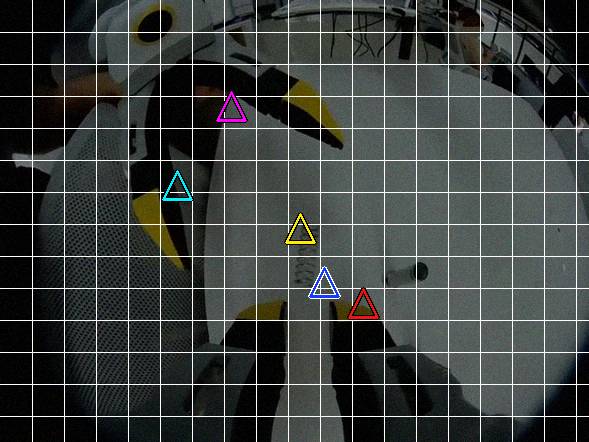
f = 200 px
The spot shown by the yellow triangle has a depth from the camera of 17.5 cm.
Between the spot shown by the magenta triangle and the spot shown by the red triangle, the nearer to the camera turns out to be the spot shown by the red triangle.
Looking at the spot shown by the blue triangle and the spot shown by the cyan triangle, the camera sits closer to the spot shown by the blue triangle.
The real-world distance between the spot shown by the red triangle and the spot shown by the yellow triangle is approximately 8.5 cm.
